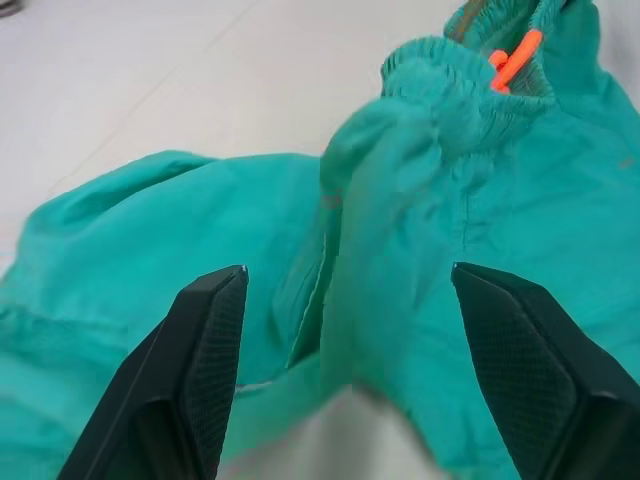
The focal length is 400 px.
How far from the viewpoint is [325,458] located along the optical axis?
0.588 ft

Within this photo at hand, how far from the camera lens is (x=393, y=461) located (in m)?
0.181

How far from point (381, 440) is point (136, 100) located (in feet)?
1.037

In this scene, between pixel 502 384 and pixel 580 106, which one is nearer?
pixel 502 384

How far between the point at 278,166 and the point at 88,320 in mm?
123

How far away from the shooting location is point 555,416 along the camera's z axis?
63 mm

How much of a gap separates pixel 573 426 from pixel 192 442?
60 mm

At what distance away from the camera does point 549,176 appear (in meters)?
0.241

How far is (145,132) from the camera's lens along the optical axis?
306 millimetres

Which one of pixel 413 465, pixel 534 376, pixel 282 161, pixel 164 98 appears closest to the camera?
pixel 534 376

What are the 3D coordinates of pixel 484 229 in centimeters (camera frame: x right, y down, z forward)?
(8.9, -0.7, 21.5)

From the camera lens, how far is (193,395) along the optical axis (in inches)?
2.51

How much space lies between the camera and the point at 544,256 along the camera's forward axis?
0.212 metres

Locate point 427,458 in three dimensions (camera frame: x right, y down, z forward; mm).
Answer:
(49, 100, 182)

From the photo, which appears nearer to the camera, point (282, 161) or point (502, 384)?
point (502, 384)

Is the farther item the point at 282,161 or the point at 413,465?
the point at 282,161

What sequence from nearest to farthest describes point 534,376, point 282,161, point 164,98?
point 534,376 < point 282,161 < point 164,98

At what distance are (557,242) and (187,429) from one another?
0.218m

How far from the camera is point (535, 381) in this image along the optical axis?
6.8 cm

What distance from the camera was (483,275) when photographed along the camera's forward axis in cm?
8.8

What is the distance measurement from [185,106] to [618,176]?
1.035 feet

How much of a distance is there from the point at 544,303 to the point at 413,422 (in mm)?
137

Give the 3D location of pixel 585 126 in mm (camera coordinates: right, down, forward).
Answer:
(177, -79, 262)
